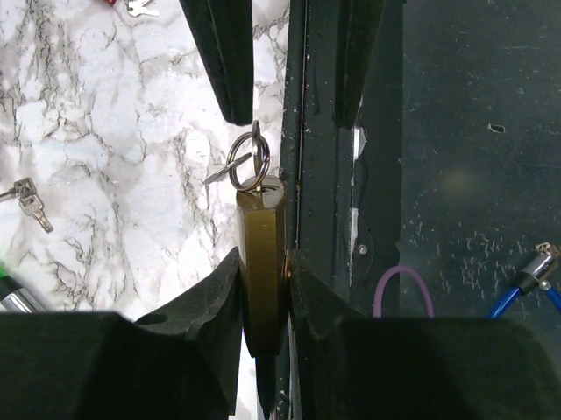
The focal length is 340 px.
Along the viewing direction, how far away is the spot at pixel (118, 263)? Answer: Around 35.7 cm.
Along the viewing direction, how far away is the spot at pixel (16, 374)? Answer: Around 3.0 cm.
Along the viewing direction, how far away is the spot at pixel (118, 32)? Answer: Around 36.7 cm.
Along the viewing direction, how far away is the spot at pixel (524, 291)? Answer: Around 41.9 cm.
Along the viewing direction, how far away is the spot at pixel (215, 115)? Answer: Around 38.1 cm.
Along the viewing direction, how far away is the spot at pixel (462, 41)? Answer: Around 44.1 cm.
